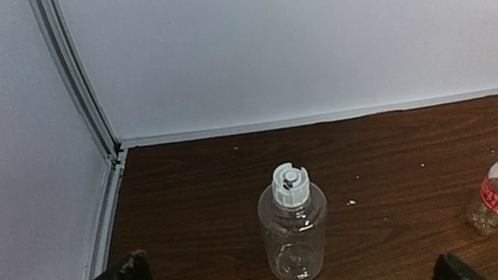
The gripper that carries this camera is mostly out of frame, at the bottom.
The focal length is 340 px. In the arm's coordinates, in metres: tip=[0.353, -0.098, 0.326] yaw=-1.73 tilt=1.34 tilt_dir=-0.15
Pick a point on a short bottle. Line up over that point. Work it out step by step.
Short bottle: at (293, 202)
Where the gripper would land: below the picture
Offset right in the picture ≈ -0.003 m
Offset up in the picture ≈ 0.132 m
Picture right, in the arm's axes = (cos(yaw), sin(yaw)) = (cos(-1.73), sin(-1.73)) = (-0.159, -0.987)
Picture up, in the arm's axes = (-sin(yaw), cos(yaw)) = (0.987, -0.159)
Move = offset right × picture right + offset up × picture up = -0.003 × (-0.159, -0.987) + 0.132 × (0.987, -0.159) = (0.131, -0.018) m
New position = tip + move = (0.353, -0.098) + (0.131, -0.018) = (0.484, -0.116) m
Distance to move = √(0.131² + (-0.018)²) = 0.132 m
Lined up to begin with (within 0.02 m)? 0.132 ≥ 0.02, so no
